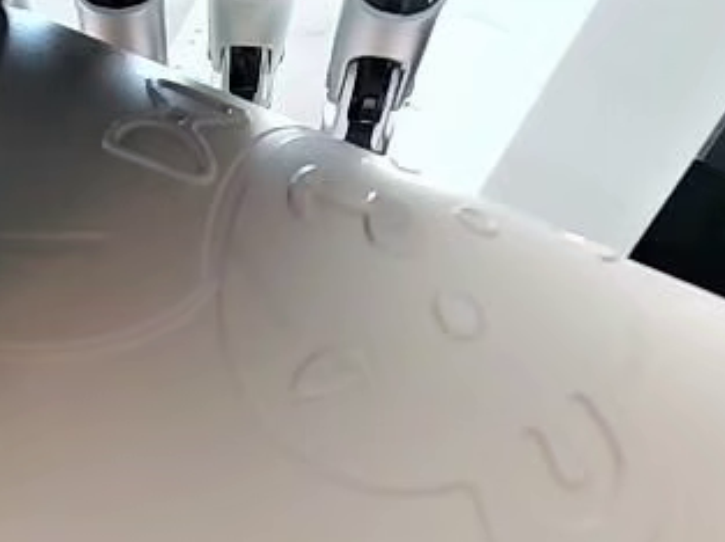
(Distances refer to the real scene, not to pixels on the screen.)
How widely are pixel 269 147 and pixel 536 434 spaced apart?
47 millimetres

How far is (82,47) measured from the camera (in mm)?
95

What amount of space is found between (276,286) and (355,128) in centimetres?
6.3

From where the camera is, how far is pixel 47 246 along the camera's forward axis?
8.4 centimetres

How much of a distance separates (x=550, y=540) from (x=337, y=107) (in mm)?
86

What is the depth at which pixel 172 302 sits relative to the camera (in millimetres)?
85

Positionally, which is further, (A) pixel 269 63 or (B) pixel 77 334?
(A) pixel 269 63

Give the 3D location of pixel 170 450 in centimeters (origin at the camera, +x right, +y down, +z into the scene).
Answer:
(-2.1, 2.0, 8.0)

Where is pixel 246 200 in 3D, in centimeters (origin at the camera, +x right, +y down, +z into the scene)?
(-1.4, -0.9, 9.2)

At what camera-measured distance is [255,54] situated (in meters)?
0.149

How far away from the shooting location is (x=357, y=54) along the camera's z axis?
5.12 inches

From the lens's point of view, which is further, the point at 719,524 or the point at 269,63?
the point at 269,63

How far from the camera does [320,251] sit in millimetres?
92

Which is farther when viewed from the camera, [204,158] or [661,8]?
[661,8]

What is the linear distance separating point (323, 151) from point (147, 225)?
0.026 m

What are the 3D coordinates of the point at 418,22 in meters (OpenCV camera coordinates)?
(0.009, -0.040, 0.120)

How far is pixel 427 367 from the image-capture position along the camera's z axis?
0.299 feet

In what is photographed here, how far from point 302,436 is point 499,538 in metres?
0.024

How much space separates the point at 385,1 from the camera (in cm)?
11.2

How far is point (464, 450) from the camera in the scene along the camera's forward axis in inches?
3.51
